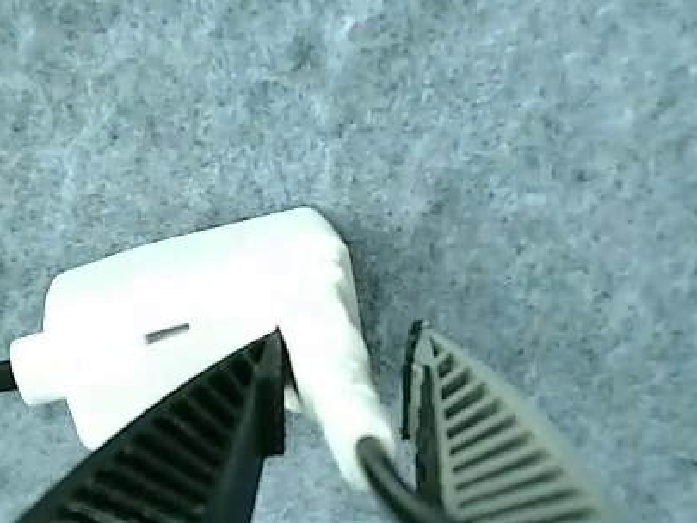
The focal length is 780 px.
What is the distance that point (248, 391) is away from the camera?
0.376ft

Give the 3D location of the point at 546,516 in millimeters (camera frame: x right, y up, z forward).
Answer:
(22, -29, 89)

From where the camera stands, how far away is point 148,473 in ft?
0.314

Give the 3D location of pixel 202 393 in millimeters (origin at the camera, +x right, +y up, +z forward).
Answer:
(-21, -19, 110)

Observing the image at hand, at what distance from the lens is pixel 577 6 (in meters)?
0.150

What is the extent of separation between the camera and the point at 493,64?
155 millimetres

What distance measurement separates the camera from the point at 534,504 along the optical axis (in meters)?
0.091

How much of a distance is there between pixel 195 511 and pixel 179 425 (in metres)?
0.014

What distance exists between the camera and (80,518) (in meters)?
0.088

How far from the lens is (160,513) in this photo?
0.090 metres

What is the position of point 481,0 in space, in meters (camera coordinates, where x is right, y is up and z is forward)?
(0.025, 0.050, 0.149)

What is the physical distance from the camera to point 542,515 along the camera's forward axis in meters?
0.089

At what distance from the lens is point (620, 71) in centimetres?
15.6
